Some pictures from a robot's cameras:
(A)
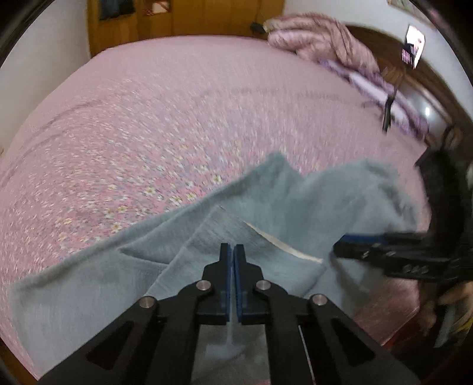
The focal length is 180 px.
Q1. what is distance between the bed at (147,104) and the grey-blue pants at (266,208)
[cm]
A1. 25 cm

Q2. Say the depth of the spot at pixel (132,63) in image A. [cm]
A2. 40 cm

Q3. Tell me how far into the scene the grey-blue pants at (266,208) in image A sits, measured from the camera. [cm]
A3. 18 cm

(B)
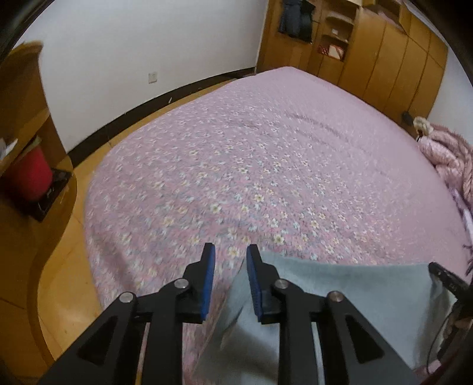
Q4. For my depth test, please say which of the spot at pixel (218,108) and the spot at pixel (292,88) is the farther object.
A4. the spot at pixel (292,88)

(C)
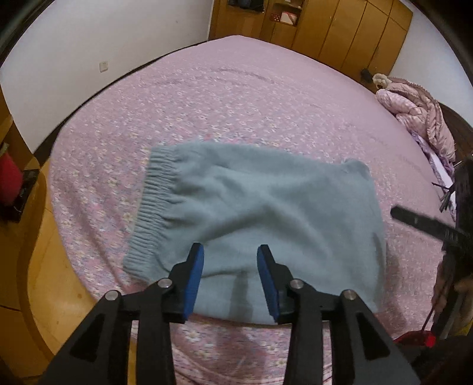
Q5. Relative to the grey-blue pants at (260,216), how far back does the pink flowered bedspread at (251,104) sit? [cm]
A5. 13 cm

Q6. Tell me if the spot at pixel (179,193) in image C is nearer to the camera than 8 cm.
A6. no

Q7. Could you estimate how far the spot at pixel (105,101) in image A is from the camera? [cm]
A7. 25 cm

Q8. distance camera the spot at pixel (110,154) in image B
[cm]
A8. 20 cm

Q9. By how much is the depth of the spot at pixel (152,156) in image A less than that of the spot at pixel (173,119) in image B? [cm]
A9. 7 cm

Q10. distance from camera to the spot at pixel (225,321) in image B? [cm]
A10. 12 cm

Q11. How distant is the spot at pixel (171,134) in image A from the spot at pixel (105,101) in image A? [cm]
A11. 20 cm

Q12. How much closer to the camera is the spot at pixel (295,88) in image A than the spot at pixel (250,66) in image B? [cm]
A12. 162 cm

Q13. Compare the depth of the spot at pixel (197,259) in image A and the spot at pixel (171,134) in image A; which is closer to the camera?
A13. the spot at pixel (197,259) in image A

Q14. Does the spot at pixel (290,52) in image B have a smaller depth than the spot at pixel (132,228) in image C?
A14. no

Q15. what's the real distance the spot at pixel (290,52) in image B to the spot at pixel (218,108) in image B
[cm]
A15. 250 cm

